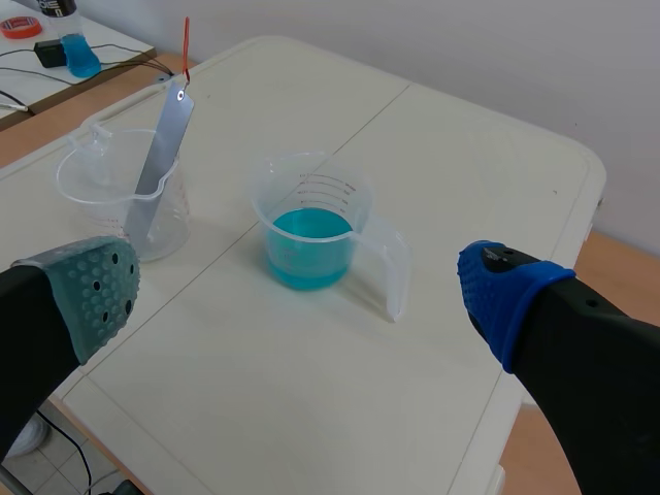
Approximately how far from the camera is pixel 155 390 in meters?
0.289

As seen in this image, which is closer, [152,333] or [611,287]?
[152,333]

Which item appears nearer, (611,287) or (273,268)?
(273,268)

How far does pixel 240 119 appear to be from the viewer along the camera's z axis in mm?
506

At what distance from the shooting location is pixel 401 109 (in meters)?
0.533

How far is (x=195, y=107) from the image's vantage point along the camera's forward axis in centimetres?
51.7

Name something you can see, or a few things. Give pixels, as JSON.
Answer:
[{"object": "blue beaker", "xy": [307, 232]}, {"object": "empty beaker", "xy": [93, 180]}]

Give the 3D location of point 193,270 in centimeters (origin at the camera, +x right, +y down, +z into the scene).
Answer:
(-12.6, 2.3, 35.8)

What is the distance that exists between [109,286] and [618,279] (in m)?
0.774

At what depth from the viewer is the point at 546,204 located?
0.432 meters

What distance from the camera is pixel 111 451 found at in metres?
0.262

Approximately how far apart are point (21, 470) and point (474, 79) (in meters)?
1.449

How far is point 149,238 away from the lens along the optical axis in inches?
13.17

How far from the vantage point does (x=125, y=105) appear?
521 mm

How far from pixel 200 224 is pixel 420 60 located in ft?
1.647

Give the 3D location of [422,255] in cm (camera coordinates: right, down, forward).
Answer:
(8.1, 1.0, 38.2)

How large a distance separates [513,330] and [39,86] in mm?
1125

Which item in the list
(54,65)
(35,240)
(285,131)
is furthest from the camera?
(54,65)
